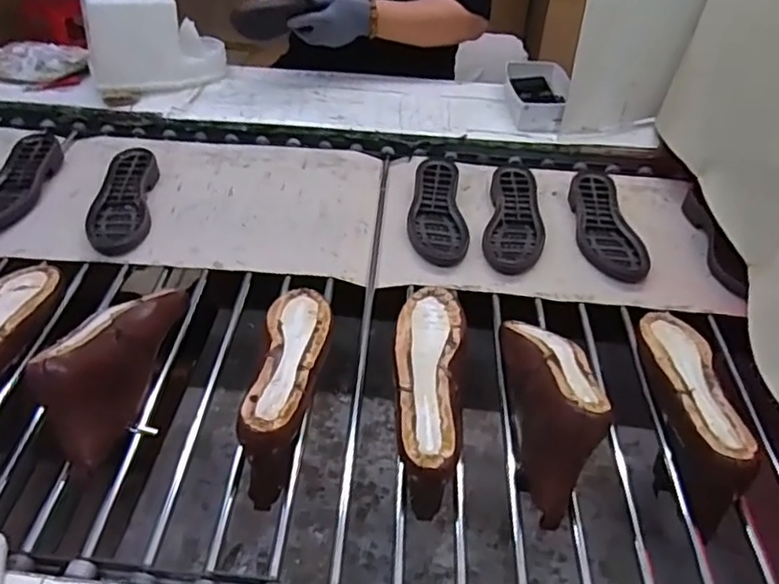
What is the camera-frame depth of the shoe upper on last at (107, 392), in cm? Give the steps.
Edges: (36, 401), (187, 293)
Real span parallel to the image plane ~ 20.9 cm
Span in the image = sqrt((187 - 36)**2 + (401 - 293)**2) = 186 px
Focal length ~ 630 px
Distance = focal length * real span / span in the image = 630 * 20.9 / 186 = 70.8 cm
